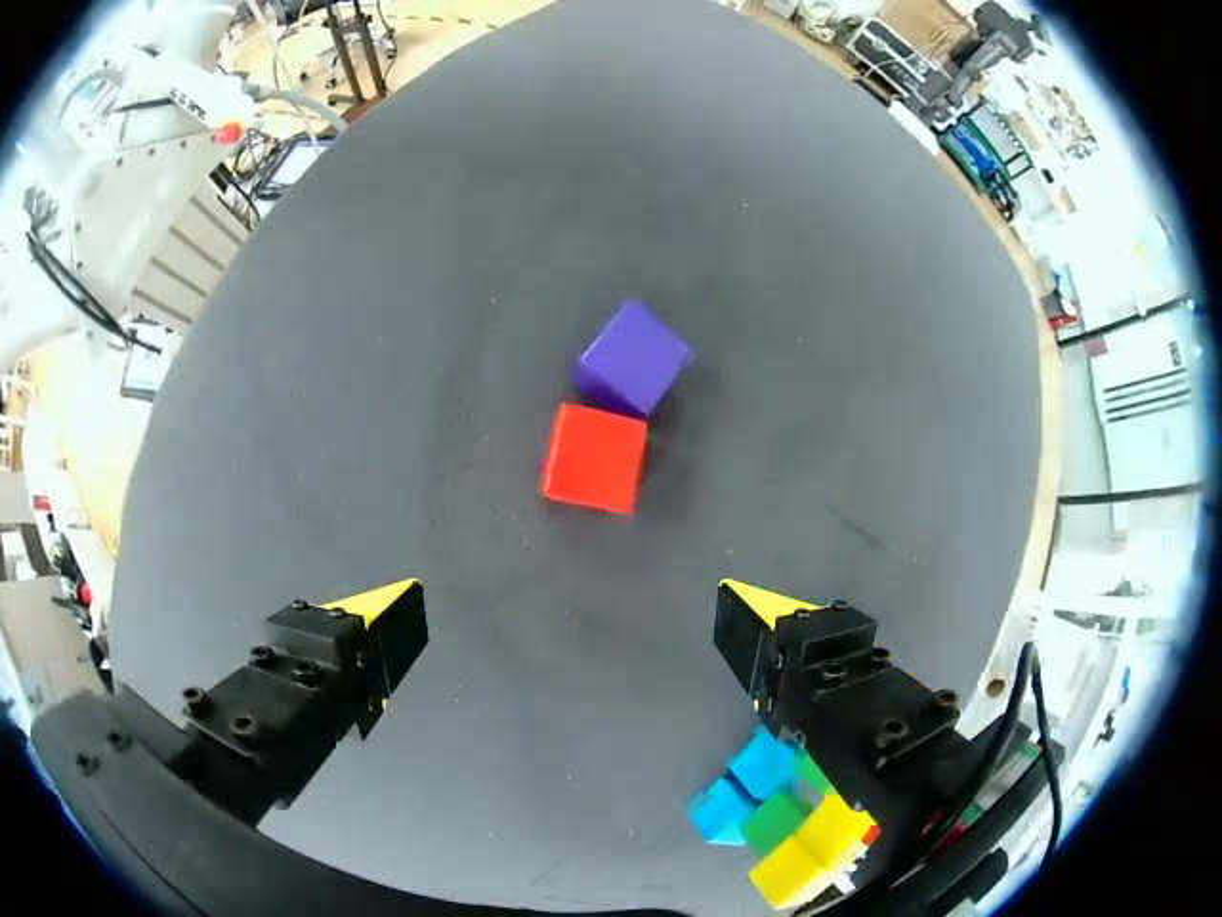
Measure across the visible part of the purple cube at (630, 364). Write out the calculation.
Actual size ≈ 2.9 cm
Endpoints: (596, 337), (665, 393)
Apparent size = √((665 - 596)² + (393 - 337)²) = 89 px
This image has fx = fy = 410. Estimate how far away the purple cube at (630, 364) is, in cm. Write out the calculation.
Distance = focal length × actual size / apparent size = 410 × 2.9 / 89 = 13.4 cm
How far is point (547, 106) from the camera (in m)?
0.171
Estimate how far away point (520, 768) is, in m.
0.139
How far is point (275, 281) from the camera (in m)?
0.144
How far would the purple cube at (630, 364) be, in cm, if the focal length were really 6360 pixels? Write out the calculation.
Distance = focal length × actual size / apparent size = 6360 × 2.9 / 89 = 207.2 cm
